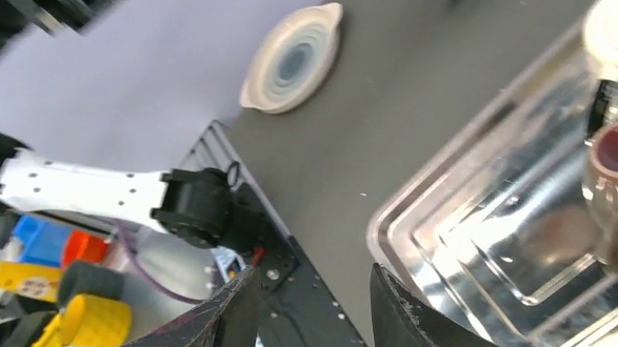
To end up at the shiny silver metal tray @ (491, 231), should the dark handle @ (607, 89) be nudged left or right? Answer in JSON.
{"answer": "left"}
To bring the dark handle over to the shiny silver metal tray @ (491, 231), does the robot need to move it down or up in the image? Answer in JSON.
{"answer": "down"}
